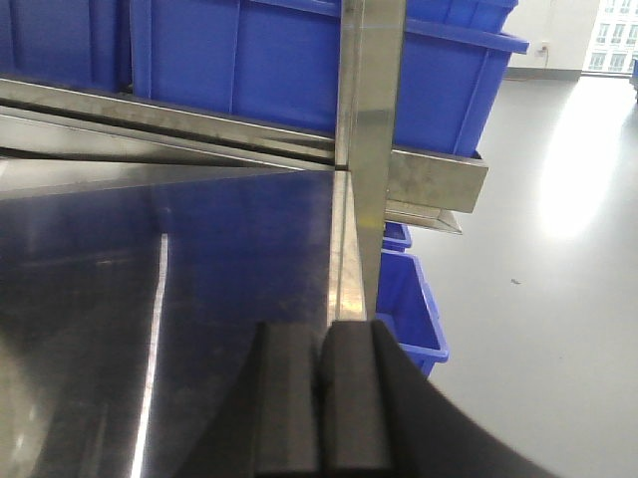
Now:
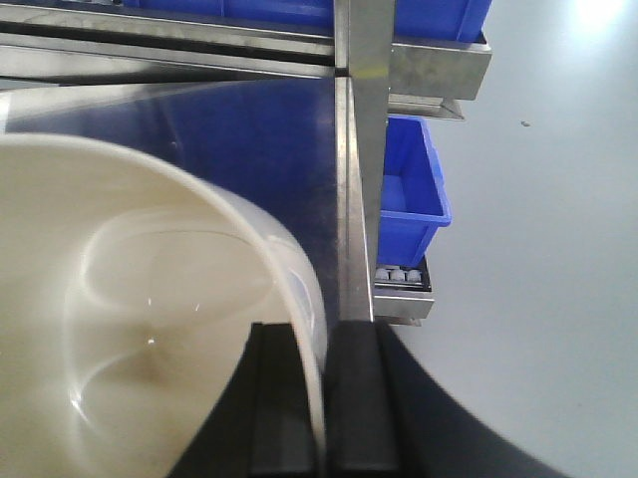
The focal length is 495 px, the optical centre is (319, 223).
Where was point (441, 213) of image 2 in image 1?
[437, 347]
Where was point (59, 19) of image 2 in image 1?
[69, 101]
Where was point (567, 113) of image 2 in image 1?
[556, 274]
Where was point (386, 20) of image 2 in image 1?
[387, 120]
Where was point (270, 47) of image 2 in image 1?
[273, 142]
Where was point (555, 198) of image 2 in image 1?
[553, 357]
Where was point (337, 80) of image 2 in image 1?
[337, 172]
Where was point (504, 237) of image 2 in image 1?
[503, 394]
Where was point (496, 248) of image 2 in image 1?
[495, 405]
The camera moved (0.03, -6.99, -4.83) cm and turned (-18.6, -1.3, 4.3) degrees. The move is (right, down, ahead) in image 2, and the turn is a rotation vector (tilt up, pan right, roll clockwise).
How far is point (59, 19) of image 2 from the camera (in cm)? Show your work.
In image 1: (69, 101)
Lens distortion: small
With the camera's turn undone = (69, 101) rotated by (18.6, 1.3, -4.3) degrees = (33, -66)
Disparity in y = -66 - 19 = -85 px
Pixels from centre = -66 - 223 = -289 px
Depth = (focal length * move down - pixels from centre * move ahead) / disparity = (495 * (-6.99) - (-289) * (-4.83)) / (-85) = (-3460.05 - 1395.87) / (-85) = -4855.92 / (-85) = 57.1 cm
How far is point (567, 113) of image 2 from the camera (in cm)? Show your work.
In image 1: (556, 274)
Lens distortion: small
With the camera's turn undone = (556, 274) rotated by (18.6, 1.3, -4.3) degrees = (573, 92)
Disparity in y = 92 - 113 = -21 px
Pixels from centre = 92 - 223 = -131 px
Depth = (focal length * move down - pixels from centre * move ahead) / disparity = (495 * (-6.99) - (-131) * (-4.83)) / (-21) = (-3460.05 - 632.73) / (-21) = -4092.78 / (-21) = 194.9 cm
